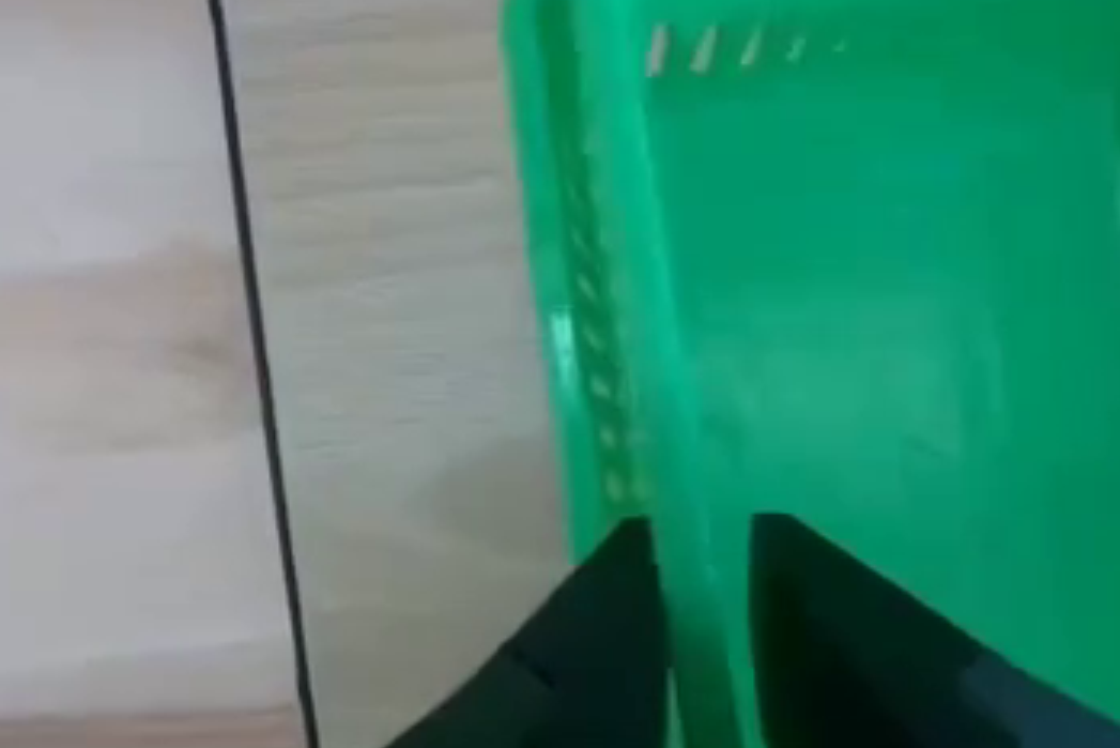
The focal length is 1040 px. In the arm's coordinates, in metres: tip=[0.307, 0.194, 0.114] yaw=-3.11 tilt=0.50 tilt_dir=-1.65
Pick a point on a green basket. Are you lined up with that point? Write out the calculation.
Green basket: pixel (1073, 255)
Going straight down, the gripper lands at: (629, 548)
Error right in the image ≈ 0.080 m
Error up in the image ≈ 0.054 m
Image right, in the arm's axes = (cos(yaw), sin(yaw)) = (cos(-3.11), sin(-3.11)) = (-1.000, -0.032)
Image up, in the arm's axes = (-sin(yaw), cos(yaw)) = (0.032, -1.000)
Move = error right × image right + error up × image up = 0.080 × (-1.000, -0.032) + 0.054 × (0.032, -1.000) = (-0.078, -0.057) m
New position = tip + move = (0.307, 0.194) + (-0.078, -0.057) = (0.229, 0.137) m
Length of the move = √((-0.078)² + (-0.057)²) = 0.097 m
Lined up (within 0.02 m)? 0.097 ≥ 0.02, so no
